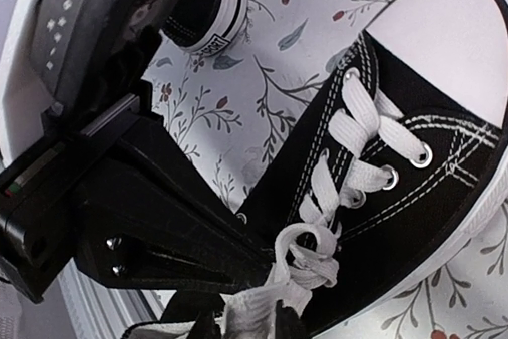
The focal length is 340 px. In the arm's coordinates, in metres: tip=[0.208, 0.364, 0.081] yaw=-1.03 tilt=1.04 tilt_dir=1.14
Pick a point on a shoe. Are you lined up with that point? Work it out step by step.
Shoe: at (403, 155)
Going straight down, the gripper lands at: (257, 319)
Gap right in the picture ≈ 0.040 m
Gap up in the picture ≈ 0.051 m
Picture right, in the arm's axes = (cos(yaw), sin(yaw)) = (cos(-1.03), sin(-1.03)) = (0.515, -0.857)
Picture up, in the arm's axes = (-sin(yaw), cos(yaw)) = (0.857, 0.515)
Move = gap right · picture right + gap up · picture up = 0.040 · (0.515, -0.857) + 0.051 · (0.857, 0.515) = (0.064, -0.008) m
New position = tip + move = (0.208, 0.364) + (0.064, -0.008) = (0.272, 0.356) m
Length of the move = √(0.064² + (-0.008)²) = 0.064 m
Lined up (within 0.02 m)? 0.064 ≥ 0.02, so no
